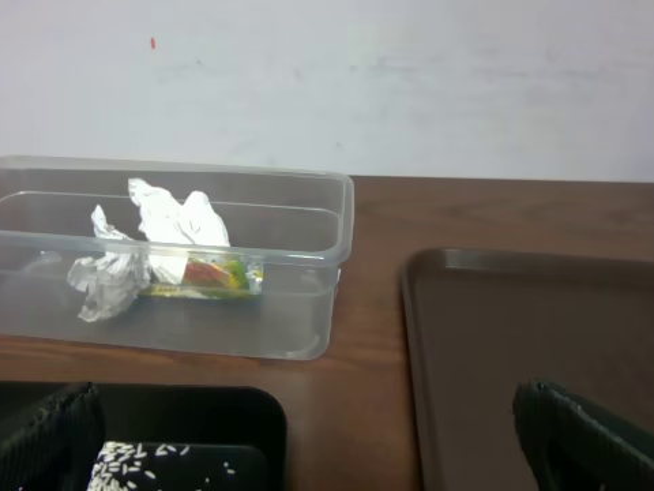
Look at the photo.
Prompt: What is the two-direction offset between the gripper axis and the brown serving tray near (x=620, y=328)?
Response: The alignment correction needed for the brown serving tray near (x=620, y=328) in the tool frame is 25.7 cm right and 14.6 cm down.

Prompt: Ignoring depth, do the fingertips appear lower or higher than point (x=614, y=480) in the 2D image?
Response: The fingertips are higher in the 2D image.

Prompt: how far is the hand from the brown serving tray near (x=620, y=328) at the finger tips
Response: The Euclidean distance from the gripper fingertips to the brown serving tray is 37.0 cm.

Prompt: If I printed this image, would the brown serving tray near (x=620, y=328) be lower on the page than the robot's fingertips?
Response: No.

